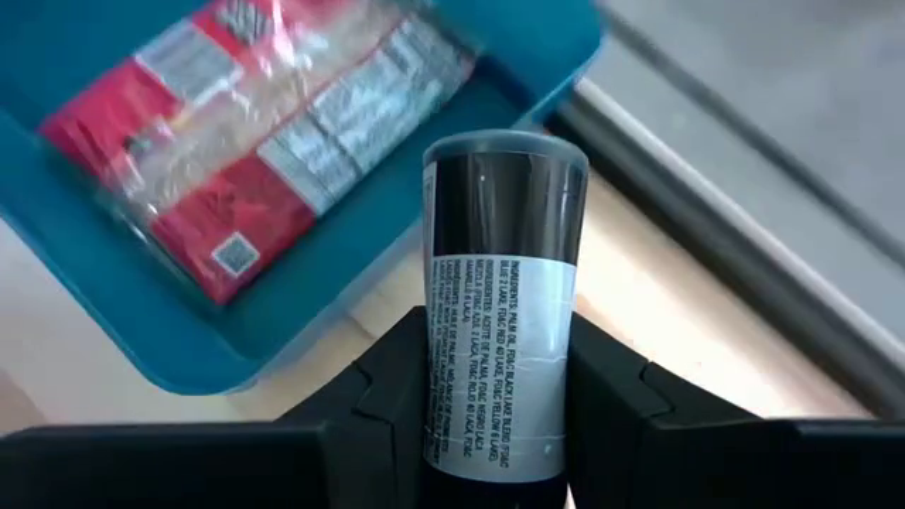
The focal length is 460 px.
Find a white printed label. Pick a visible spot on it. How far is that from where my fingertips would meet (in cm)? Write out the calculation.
Where the fingertips would meet: pixel (495, 329), depth ≈ 10.9 cm
White printed label: pixel (504, 306), depth ≈ 7.7 cm
Forward = object depth - fingertip depth = 7.7 - 10.9 = -3.2 cm
Right of the fingertips ≈ -0.2 cm
Down from the fingertips ≈ -0.9 cm
Distance = √(forward² + right² + down²) = √((-3.2)² + (-0.2)² + (-0.9)²) = 3.3 cm
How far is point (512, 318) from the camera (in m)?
0.077
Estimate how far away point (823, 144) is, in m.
0.237
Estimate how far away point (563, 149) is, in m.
0.081
